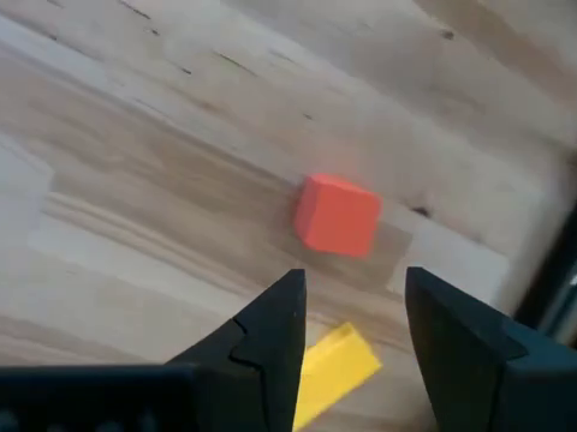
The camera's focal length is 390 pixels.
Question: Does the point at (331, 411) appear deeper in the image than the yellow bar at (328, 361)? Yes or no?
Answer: Yes

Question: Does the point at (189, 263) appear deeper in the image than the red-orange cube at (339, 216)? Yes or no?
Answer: Yes

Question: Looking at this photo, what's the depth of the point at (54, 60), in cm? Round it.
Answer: 17cm

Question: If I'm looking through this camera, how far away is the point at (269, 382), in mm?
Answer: 65mm

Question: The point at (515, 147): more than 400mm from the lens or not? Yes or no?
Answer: No

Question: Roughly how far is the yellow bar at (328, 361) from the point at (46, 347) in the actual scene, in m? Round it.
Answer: 0.14m

